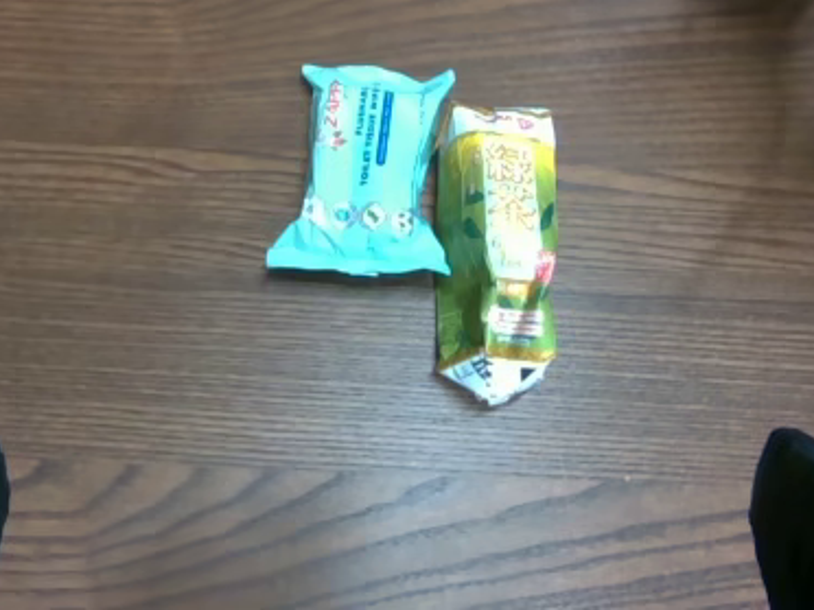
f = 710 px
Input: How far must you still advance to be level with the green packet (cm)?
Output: About 21.4cm.
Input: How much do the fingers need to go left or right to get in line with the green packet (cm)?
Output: Looks like 5.9cm to the right.
